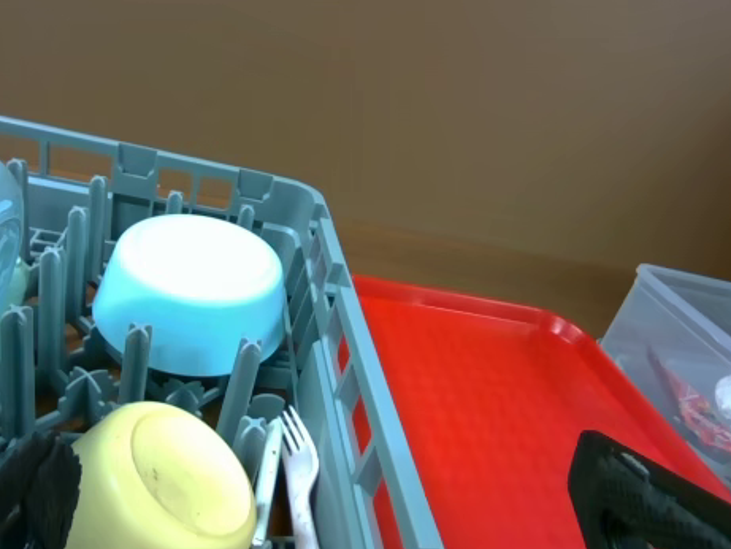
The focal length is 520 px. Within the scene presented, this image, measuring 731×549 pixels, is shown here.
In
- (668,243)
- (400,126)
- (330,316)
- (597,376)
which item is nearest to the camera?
(330,316)

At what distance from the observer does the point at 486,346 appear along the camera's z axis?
491 millimetres

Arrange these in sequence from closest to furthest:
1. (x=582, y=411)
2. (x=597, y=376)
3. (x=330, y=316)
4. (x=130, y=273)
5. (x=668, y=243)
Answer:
(x=130, y=273)
(x=330, y=316)
(x=582, y=411)
(x=597, y=376)
(x=668, y=243)

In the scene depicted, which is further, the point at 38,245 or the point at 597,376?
the point at 597,376

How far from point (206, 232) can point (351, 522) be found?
185mm

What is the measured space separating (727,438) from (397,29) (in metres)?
0.485

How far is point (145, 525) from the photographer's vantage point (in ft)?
0.413

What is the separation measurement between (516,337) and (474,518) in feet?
0.794

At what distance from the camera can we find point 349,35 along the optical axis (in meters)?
0.551

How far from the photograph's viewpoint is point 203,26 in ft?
1.672

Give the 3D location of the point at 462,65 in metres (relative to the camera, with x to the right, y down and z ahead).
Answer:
(0.110, -0.240, 0.601)

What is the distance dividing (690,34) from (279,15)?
0.502m

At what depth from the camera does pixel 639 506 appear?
7.7 centimetres

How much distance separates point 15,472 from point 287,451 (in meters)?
0.217

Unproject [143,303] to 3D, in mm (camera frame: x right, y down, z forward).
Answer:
(-119, 16, 267)

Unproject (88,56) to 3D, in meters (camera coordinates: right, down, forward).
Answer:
(-0.280, -0.220, 0.495)

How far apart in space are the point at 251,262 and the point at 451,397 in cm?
19.8

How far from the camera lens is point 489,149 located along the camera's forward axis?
2.189 feet

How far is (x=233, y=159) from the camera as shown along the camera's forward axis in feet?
1.928

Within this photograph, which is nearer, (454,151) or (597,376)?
(597,376)

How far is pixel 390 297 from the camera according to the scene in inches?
20.07

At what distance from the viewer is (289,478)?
0.268 m

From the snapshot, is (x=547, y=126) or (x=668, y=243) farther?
(x=668, y=243)
